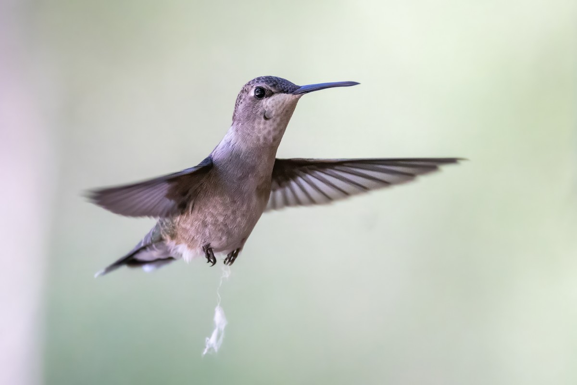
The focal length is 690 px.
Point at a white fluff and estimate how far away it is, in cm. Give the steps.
Pixel: (219, 319)
Endpoints: (213, 352), (227, 266)
Span in the image = sqrt((227 - 213)^2 + (352 - 266)^2) = 87 px
Real span ≈ 2.1 cm
Distance from the camera = focal length * real span / span in the image = 690 * 2.1 / 87 = 16.7 cm
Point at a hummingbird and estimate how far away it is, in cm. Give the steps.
Pixel: (244, 183)
Endpoints: (97, 272), (457, 160)
Span in the image = sqrt((457 - 97)^2 + (272 - 160)^2) = 377 px
Real span ≈ 8.7 cm
Distance from the camera = focal length * real span / span in the image = 690 * 8.7 / 377 = 15.9 cm
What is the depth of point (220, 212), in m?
0.157
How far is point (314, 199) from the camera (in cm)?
18.2
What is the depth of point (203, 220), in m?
0.159
